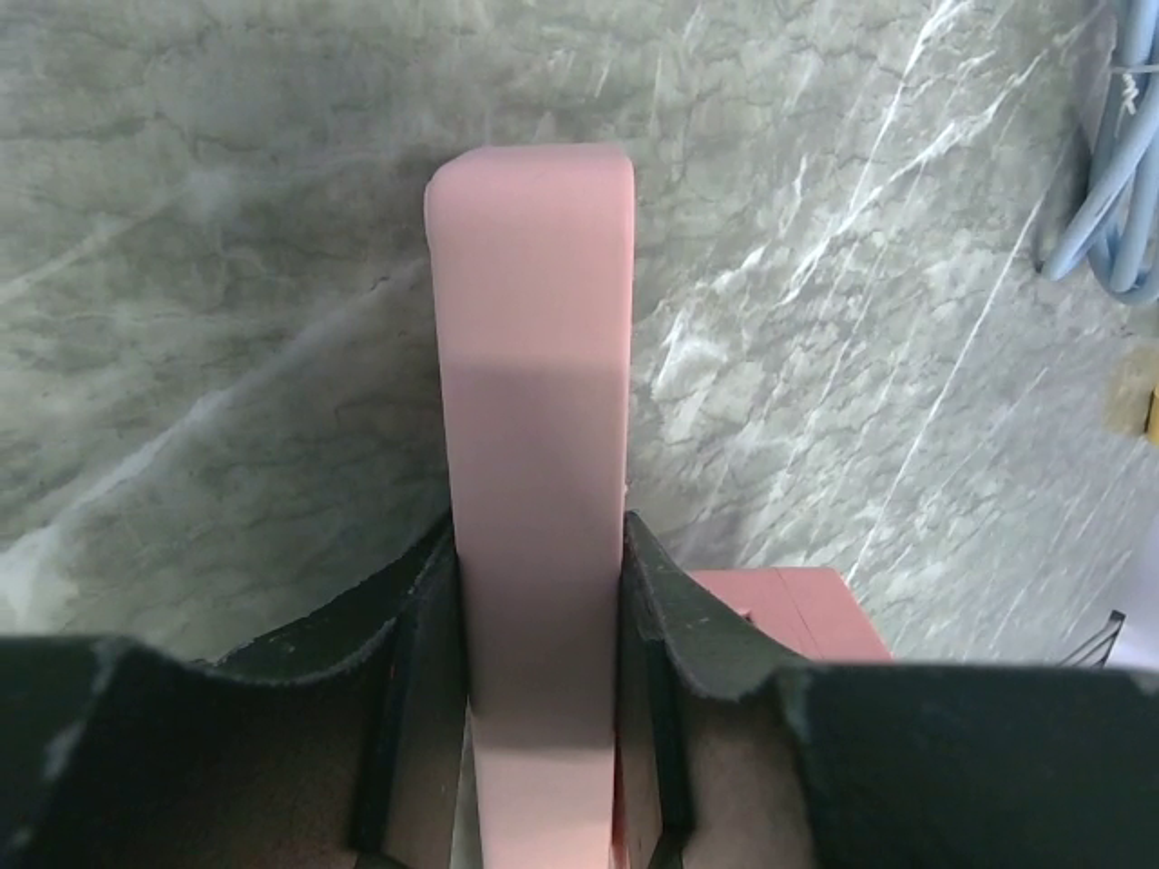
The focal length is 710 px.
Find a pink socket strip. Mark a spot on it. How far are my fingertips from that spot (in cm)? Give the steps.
Where the fingertips would meet: pixel (548, 523), depth ≈ 14.9 cm
Pink socket strip: pixel (529, 225), depth ≈ 8.8 cm
Forward = object depth - fingertip depth = 8.8 - 14.9 = -6.1 cm
Right of the fingertips ≈ 0.0 cm
Down from the fingertips ≈ -4.4 cm
Distance = √(forward² + right² + down²) = √((-6.1)² + 0.0² + (-4.4)²) = 7.5 cm
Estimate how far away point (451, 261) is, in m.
0.09
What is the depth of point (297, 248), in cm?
11.4
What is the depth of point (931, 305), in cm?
23.7
